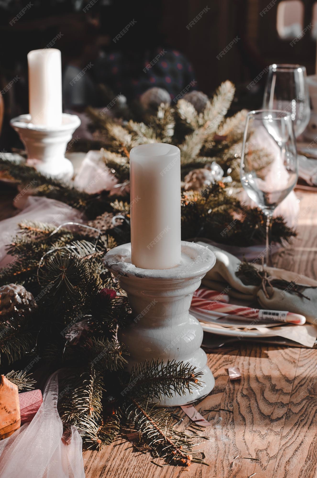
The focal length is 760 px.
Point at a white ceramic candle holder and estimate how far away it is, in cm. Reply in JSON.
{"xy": [164, 313], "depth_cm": 87.1}
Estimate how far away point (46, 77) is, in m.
1.387
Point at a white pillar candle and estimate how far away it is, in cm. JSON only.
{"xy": [155, 206], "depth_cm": 83.0}
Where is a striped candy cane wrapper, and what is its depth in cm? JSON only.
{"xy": [246, 311], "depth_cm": 103.0}
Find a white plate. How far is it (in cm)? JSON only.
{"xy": [229, 330], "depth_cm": 99.9}
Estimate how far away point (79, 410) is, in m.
0.822
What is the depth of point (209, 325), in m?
1.018
